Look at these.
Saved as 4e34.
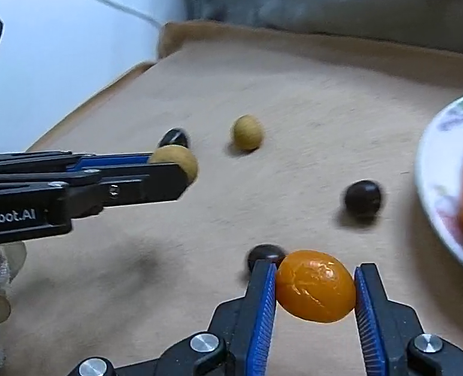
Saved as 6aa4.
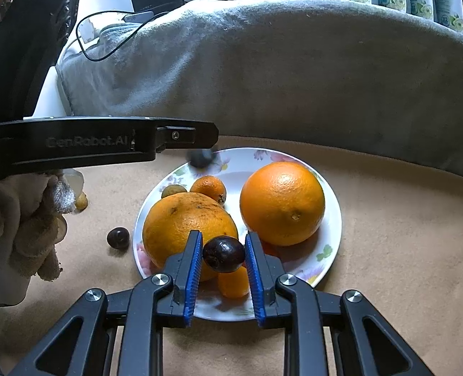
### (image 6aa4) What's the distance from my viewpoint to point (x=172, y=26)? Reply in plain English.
Maybe 8.3 inches.

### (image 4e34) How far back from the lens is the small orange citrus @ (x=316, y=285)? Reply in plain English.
That's 4.3 inches.

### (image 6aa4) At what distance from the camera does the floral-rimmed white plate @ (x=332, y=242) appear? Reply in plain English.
5.8 inches or so.

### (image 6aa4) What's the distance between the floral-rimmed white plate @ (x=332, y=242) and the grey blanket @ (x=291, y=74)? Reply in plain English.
Somewhere around 6.5 inches.

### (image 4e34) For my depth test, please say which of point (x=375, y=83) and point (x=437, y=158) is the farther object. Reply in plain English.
Point (x=375, y=83) is further away.

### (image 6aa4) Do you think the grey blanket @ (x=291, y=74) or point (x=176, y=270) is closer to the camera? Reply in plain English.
Point (x=176, y=270) is nearer the lens.

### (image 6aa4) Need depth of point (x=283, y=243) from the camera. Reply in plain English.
I'd estimate 5.9 inches.

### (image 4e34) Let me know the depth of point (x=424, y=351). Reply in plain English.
I'd say 2.6 inches.

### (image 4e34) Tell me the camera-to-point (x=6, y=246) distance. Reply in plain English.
Roughly 6.6 inches.

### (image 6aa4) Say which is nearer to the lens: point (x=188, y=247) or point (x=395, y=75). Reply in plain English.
Point (x=188, y=247), I think.

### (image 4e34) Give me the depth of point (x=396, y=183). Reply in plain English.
I'd say 8.5 inches.

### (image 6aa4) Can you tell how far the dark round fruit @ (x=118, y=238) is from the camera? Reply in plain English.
Estimated at 7.7 inches.

